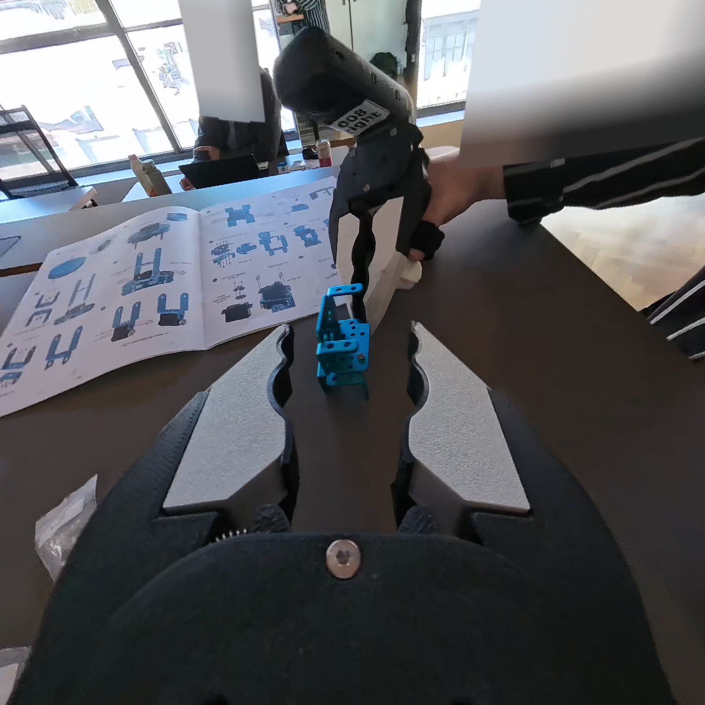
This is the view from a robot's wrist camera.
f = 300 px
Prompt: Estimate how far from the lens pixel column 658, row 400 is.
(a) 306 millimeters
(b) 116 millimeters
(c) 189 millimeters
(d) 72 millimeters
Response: c

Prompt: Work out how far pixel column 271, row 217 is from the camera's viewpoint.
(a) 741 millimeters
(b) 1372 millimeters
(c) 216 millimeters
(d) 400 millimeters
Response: d

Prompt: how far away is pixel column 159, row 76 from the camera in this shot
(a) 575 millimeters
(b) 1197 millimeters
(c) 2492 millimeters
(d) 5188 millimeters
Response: c

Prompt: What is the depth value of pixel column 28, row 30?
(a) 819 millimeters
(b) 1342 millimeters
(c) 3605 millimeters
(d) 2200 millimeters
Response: d

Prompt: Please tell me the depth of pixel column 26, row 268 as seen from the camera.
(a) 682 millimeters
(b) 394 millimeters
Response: b

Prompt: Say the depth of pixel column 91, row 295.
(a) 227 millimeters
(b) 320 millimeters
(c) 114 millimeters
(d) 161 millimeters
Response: b

